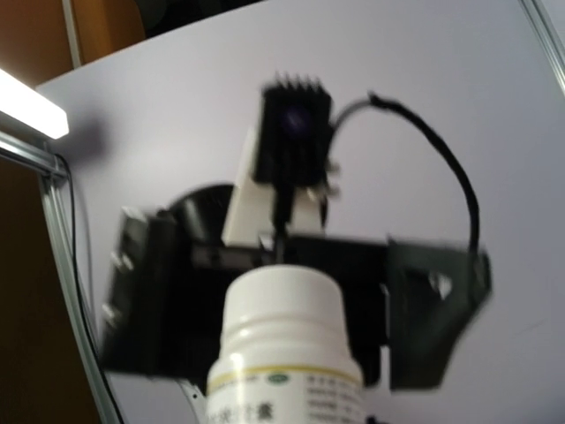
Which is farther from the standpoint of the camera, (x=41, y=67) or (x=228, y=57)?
(x=41, y=67)

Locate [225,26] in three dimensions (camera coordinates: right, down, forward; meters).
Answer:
(-0.108, -0.379, 0.881)

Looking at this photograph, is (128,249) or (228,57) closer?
(128,249)

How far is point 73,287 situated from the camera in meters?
0.82

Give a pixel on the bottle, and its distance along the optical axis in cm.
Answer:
(282, 353), 8.3 cm

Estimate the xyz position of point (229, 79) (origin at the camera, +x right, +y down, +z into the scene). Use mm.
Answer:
(-94, -259, 862)

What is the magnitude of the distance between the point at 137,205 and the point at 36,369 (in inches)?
33.23

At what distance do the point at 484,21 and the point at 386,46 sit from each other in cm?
21.8

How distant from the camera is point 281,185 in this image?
20.9 cm

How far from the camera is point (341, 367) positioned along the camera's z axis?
3.29 inches

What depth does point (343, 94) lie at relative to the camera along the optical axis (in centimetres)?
83.4

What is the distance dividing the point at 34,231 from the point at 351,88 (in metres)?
1.10

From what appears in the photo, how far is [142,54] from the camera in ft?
2.93

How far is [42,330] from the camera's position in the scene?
4.290 feet

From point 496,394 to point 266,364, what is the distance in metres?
0.82

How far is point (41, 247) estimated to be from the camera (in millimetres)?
1340

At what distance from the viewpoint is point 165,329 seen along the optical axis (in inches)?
6.64

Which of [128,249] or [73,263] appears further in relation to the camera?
[73,263]
